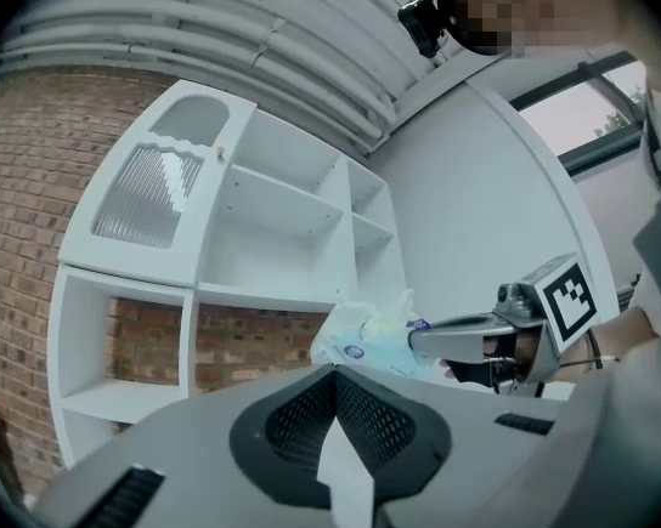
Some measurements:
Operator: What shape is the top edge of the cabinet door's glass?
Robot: Arched
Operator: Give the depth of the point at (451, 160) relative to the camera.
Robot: 933 mm
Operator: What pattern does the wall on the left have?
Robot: It has a brick pattern in reddish-brown tones.
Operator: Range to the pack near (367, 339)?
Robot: 185 mm
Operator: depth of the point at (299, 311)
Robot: 709 mm
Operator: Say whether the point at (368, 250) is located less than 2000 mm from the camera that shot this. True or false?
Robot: true
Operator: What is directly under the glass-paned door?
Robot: An open white shelf compartment is directly under the glass-paned door.
